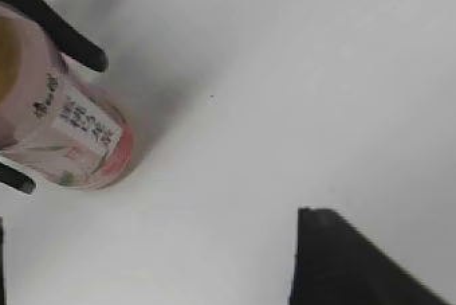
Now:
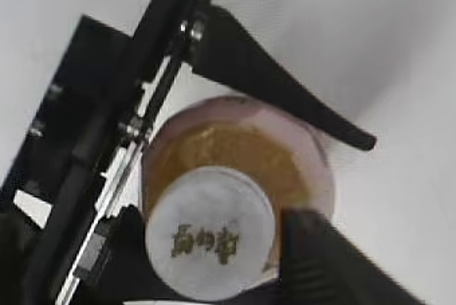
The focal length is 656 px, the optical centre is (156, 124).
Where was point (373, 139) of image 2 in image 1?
[101, 50]
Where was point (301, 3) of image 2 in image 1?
[133, 38]
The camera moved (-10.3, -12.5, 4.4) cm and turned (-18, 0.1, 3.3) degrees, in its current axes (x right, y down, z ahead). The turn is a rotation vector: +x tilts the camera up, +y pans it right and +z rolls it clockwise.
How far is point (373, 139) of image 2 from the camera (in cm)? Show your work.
In image 1: (101, 50)
Lens distortion: small
Corrected for the turn = (101, 50) rotated by (18, -0.1, -3.3) degrees = (84, -170)
Parallax in y = -170 - 139 = -309 px
Pixels from centre = -170 - 124 = -294 px
Depth = (focal length * move down - pixels from centre * move ahead) / parallax = (656 * (-12.5) - (-294) * 4.4) / (-309) = (-8200 - (-1293.6)) / (-309) = -6906.4 / (-309) = 22.4 cm
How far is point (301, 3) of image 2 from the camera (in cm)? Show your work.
In image 1: (133, 38)
Lens distortion: small
Corrected for the turn = (133, 38) rotated by (18, -0.1, -3.3) degrees = (118, -187)
Parallax in y = -187 - 3 = -190 px
Pixels from centre = -187 - 124 = -311 px
Depth = (focal length * move down - pixels from centre * move ahead) / parallax = (656 * (-12.5) - (-311) * 4.4) / (-190) = (-8200 - (-1368.4)) / (-190) = -6831.6 / (-190) = 36.0 cm
